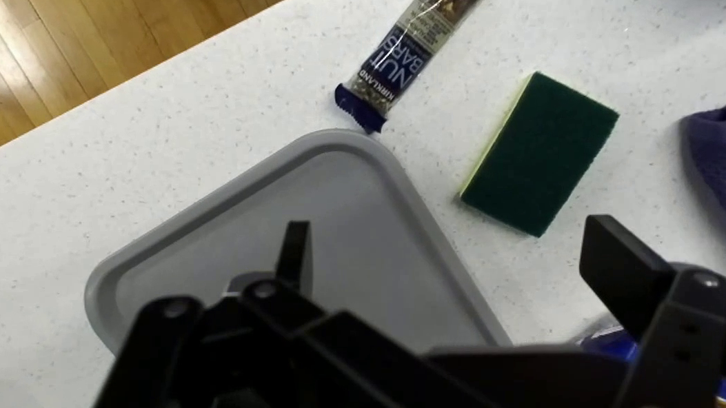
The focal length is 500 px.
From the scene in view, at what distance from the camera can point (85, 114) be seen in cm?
39.2

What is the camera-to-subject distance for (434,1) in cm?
33.8

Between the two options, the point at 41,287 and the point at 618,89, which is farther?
the point at 41,287

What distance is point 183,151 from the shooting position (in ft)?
1.31

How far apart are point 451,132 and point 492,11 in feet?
0.30

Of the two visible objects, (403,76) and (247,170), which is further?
(247,170)

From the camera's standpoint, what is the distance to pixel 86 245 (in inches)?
17.00

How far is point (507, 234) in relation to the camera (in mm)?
411

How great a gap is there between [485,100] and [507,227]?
4.14 inches

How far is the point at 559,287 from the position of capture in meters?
0.42

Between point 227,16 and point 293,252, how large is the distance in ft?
3.88

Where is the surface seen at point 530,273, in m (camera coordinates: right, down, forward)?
(0.138, 0.057, 0.422)

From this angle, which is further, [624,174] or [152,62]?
[152,62]

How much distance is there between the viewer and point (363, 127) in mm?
373

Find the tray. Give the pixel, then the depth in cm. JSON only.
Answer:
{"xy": [428, 238], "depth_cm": 39.8}

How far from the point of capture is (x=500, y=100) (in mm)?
375

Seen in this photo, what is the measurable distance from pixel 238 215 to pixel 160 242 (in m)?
0.07

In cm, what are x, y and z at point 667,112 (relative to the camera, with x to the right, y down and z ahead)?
(22.4, -6.8, 37.3)
